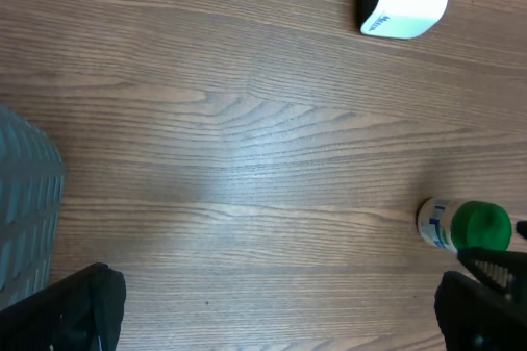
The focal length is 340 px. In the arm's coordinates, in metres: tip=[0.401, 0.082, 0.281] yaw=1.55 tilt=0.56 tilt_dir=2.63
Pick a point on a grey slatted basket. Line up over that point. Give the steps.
Grey slatted basket: at (2, 168)
Spot straight below the gripper: (199, 201)
Error right in the picture: about -0.114 m
Error up in the picture: about 0.032 m
Picture right, in the arm's axes = (cos(yaw), sin(yaw)) = (cos(1.55), sin(1.55)) = (0.021, 1.000)
Picture up, in the arm's axes = (-sin(yaw), cos(yaw)) = (-1.000, 0.021)
Move = error right * picture right + error up * picture up = -0.114 * (0.021, 1.000) + 0.032 * (-1.000, 0.021) = (-0.034, -0.113) m
New position = tip + move = (0.401, 0.082) + (-0.034, -0.113) = (0.367, -0.031) m
Distance to move = sqrt((-0.034)^2 + (-0.113)^2) = 0.118 m
Lined up before the move (within 0.02 m)? 0.118 >= 0.02, so no
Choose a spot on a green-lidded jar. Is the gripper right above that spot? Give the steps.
Green-lidded jar: at (458, 224)
Spot straight below the gripper: (199, 201)
Error right in the picture: about 0.281 m
Error up in the picture: about -0.023 m
Picture right, in the arm's axes = (cos(yaw), sin(yaw)) = (cos(1.55), sin(1.55)) = (0.021, 1.000)
Picture up, in the arm's axes = (-sin(yaw), cos(yaw)) = (-1.000, 0.021)
Move = error right * picture right + error up * picture up = 0.281 * (0.021, 1.000) + (-0.023) * (-1.000, 0.021) = (0.029, 0.281) m
New position = tip + move = (0.401, 0.082) + (0.029, 0.281) = (0.430, 0.363) m
Distance to move = sqrt(0.029^2 + 0.281^2) = 0.282 m
Lined up (within 0.02 m)? 0.282 >= 0.02, so no
